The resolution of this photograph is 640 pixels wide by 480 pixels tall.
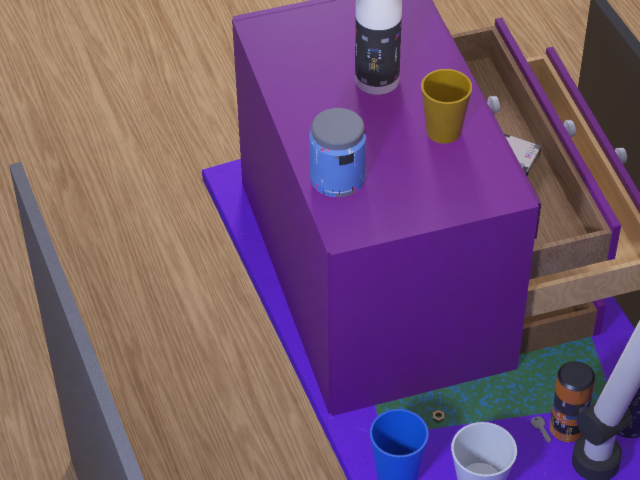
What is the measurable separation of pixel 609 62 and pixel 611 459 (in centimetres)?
81.6

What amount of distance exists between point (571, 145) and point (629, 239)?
0.194 m

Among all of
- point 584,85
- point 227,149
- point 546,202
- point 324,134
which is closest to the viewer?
point 324,134

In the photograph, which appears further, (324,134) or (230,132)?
(230,132)

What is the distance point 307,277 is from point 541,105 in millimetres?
469

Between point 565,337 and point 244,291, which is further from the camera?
point 244,291

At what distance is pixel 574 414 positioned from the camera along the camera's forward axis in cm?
239.7

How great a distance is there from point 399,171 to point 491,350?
1.118ft

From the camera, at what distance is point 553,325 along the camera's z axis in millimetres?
2521

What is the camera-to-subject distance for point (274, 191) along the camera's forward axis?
251.5 cm

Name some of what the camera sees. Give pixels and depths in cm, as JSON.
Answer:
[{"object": "jar", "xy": [337, 152], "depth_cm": 222.1}]

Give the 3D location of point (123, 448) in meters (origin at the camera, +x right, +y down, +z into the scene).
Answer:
(-0.271, 0.287, 2.309)

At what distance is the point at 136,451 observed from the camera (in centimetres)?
330.3

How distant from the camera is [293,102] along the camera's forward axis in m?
2.415

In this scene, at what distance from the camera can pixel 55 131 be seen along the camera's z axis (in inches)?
153.70

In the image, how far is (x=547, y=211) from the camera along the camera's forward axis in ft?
8.213

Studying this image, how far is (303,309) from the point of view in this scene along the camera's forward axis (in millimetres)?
2501

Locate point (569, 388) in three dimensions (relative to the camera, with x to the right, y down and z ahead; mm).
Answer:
(351, 209, 2358)
